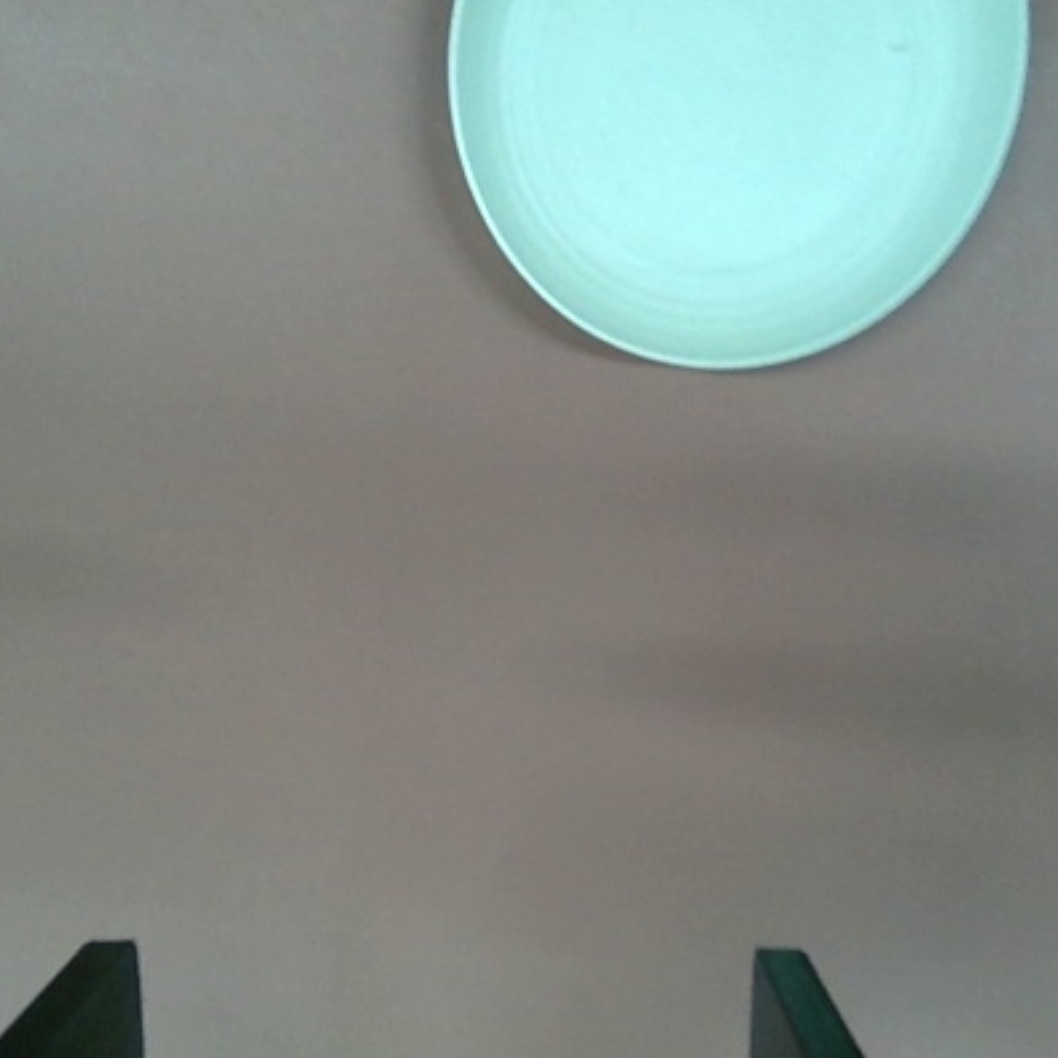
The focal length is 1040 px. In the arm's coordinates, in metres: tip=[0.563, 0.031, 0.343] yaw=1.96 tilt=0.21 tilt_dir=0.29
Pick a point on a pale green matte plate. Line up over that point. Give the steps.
Pale green matte plate: pixel (729, 146)
Going straight down, the gripper lands at: (508, 489)
Offset right in the image ≈ 0.095 m
Offset up in the image ≈ 0.148 m
Image right, in the arm's axes = (cos(yaw), sin(yaw)) = (cos(1.96), sin(1.96)) = (-0.379, 0.925)
Image up, in the arm's axes = (-sin(yaw), cos(yaw)) = (-0.925, -0.379)
Move = offset right · image right + offset up · image up = 0.095 · (-0.379, 0.925) + 0.148 · (-0.925, -0.379) = (-0.173, 0.032) m
Goal = tip + move = (0.563, 0.031) + (-0.173, 0.032) = (0.390, 0.063) m
Distance to move = √((-0.173)² + 0.032²) = 0.176 m
Lined up before the move (within 0.02 m)? 0.176 ≥ 0.02, so no
